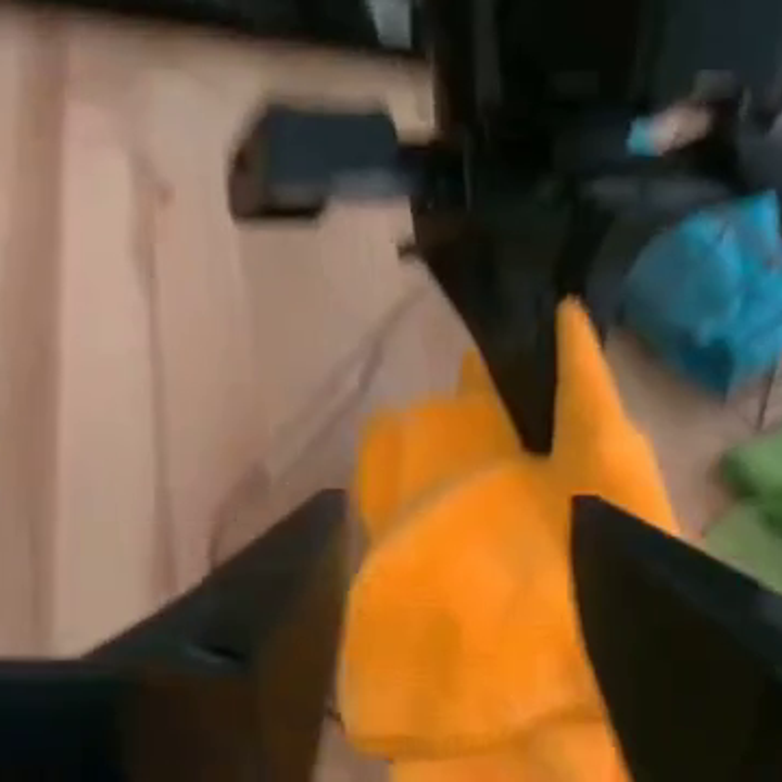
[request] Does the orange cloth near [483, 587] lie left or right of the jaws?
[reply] Right.
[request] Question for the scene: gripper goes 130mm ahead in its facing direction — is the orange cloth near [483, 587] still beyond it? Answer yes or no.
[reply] No.
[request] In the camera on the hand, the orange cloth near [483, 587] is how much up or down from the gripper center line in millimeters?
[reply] 85mm down.
